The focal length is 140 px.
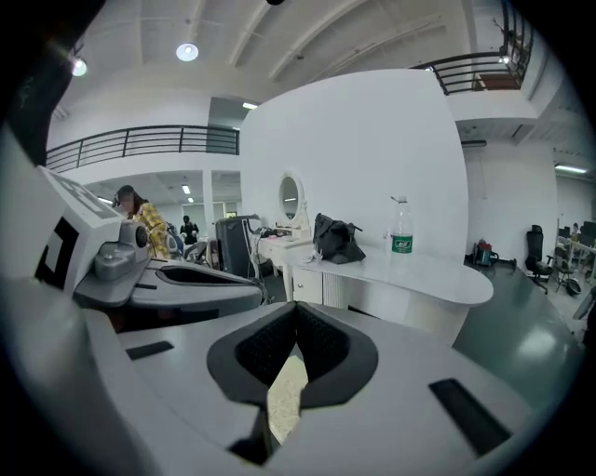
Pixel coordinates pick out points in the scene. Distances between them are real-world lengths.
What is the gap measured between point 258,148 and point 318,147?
1693 mm

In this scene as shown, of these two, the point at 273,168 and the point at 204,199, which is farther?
the point at 204,199

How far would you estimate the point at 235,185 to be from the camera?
3933 millimetres

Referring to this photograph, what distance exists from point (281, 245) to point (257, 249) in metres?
0.648

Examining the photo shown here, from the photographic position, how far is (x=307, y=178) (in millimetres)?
1483

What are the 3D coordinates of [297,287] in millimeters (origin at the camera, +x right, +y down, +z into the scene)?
(0, 338, 876)

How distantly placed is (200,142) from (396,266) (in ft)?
15.409

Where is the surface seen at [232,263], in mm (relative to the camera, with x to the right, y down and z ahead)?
(-1046, 451, 2117)

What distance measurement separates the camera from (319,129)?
1229mm

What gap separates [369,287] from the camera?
110.0 centimetres

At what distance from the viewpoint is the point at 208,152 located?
10.005 feet

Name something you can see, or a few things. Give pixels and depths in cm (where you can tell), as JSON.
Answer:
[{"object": "dressing table", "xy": [423, 275], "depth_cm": 45.0}, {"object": "cream seat", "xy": [285, 394]}]

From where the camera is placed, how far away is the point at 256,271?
2.118 meters

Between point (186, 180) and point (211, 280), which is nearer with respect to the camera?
point (211, 280)

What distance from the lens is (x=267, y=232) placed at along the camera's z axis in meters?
1.720

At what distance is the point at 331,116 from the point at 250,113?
2776 millimetres

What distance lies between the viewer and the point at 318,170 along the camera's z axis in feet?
4.378

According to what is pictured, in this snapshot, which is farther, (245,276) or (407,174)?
(245,276)
